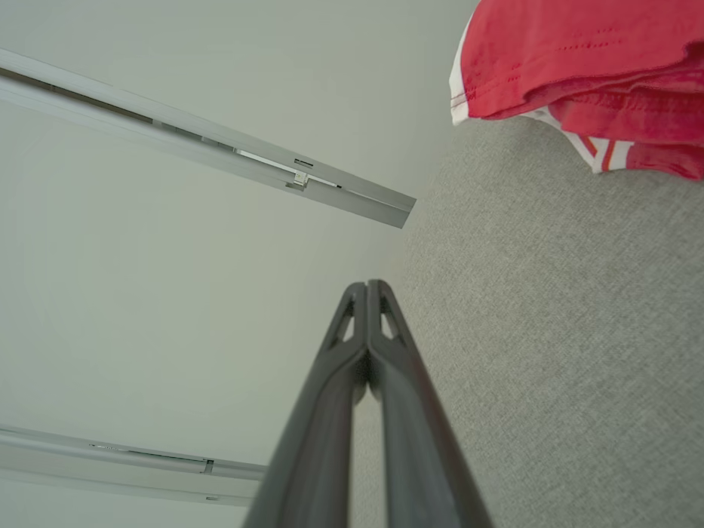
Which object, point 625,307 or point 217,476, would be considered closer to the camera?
point 625,307

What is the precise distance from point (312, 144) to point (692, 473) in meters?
0.664

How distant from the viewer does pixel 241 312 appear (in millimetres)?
896

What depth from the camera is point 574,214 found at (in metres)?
0.196

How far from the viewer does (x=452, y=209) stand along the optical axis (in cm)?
32.7

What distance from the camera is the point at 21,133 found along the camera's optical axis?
652 millimetres

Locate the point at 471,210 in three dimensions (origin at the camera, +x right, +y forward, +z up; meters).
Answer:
(0.094, 0.293, 0.042)

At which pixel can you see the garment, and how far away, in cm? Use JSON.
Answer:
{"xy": [634, 75], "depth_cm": 12.8}

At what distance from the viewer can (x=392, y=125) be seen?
2.216 ft

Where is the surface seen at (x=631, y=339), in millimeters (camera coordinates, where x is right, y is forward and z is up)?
(117, 153, -31)

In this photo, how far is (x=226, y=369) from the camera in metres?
0.996

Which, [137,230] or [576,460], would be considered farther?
[137,230]

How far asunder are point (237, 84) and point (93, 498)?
44.86 inches

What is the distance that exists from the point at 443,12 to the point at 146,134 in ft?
1.801

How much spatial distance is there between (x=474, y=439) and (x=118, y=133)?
74.5 centimetres

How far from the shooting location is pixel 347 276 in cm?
84.3

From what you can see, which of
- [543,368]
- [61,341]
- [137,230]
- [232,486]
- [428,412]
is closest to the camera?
[428,412]

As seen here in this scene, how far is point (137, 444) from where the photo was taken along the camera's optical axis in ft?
3.755
